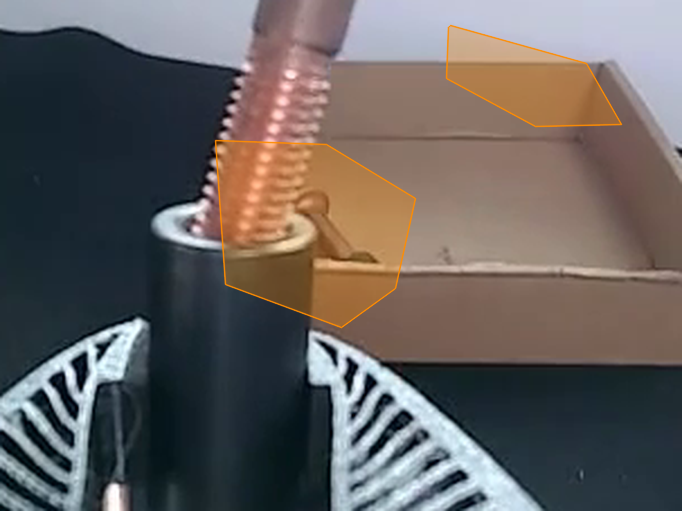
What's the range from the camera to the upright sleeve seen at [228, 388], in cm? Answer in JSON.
{"estimate_cm": 11.7}

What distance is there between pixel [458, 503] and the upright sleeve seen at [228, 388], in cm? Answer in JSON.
{"estimate_cm": 3.0}

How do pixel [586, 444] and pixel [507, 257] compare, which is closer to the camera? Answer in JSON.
{"estimate": "pixel [586, 444]"}

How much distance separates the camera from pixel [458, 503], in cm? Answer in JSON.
{"estimate_cm": 10.1}

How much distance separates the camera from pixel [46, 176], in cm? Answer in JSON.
{"estimate_cm": 44.0}

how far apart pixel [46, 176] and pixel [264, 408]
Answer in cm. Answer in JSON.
{"estimate_cm": 34.7}

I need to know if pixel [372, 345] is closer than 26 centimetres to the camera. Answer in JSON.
{"estimate": false}

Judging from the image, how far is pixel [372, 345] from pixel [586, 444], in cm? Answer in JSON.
{"estimate_cm": 7.2}

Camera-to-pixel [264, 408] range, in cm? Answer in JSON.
{"estimate_cm": 11.9}

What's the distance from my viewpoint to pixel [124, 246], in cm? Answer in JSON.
{"estimate_cm": 40.1}

